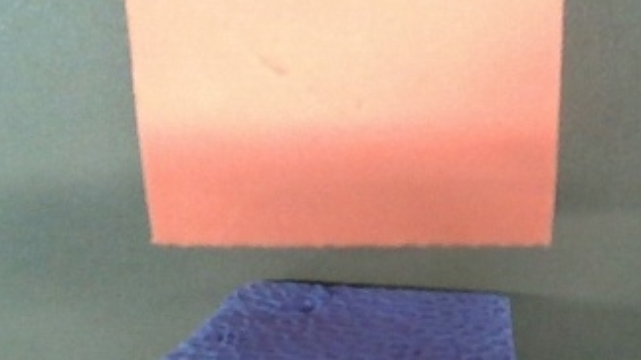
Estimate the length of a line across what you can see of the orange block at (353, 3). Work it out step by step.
Physical size ≈ 5.8 cm
Edges: (125, 3), (562, 3)
Size in pixels = 562 - 125 = 437 px
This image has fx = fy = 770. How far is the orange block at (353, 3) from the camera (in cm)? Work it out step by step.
Depth = focal length * physical size / size in pixels = 770 * 5.8 / 437 = 10.2 cm
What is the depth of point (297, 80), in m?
0.10
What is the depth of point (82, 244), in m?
0.18
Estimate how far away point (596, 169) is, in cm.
16.1
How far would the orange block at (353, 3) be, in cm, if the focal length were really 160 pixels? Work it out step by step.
Depth = focal length * physical size / size in pixels = 160 * 5.8 / 437 = 2.1 cm
